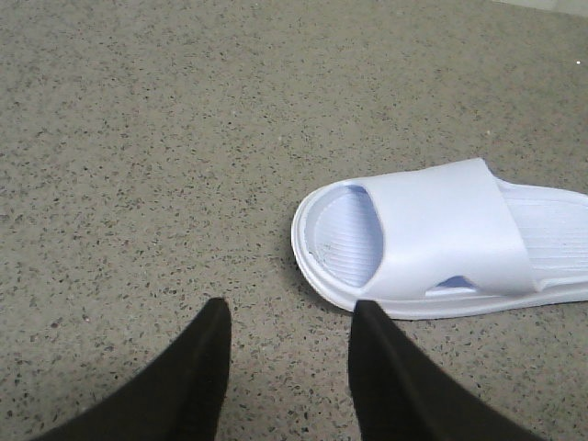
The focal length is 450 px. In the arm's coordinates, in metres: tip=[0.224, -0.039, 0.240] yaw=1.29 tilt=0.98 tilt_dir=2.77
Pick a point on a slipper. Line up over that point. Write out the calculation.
Slipper: pixel (442, 241)
Going straight down, the gripper lands at: (247, 425)
Offset right in the image ≈ 0.098 m
Offset up in the image ≈ 0.090 m
Image right, in the arm's axes = (cos(yaw), sin(yaw)) = (cos(1.29), sin(1.29)) = (0.277, 0.961)
Image up, in the arm's axes = (-sin(yaw), cos(yaw)) = (-0.961, 0.277)
Move = offset right · image right + offset up · image up = 0.098 · (0.277, 0.961) + 0.090 · (-0.961, 0.277) = (-0.059, 0.119) m
New position = tip + move = (0.224, -0.039) + (-0.059, 0.119) = (0.165, 0.080) m
Distance to move = √((-0.059)² + 0.119²) = 0.133 m
Lined up already (within 0.02 m)? 0.133 ≥ 0.02, so no
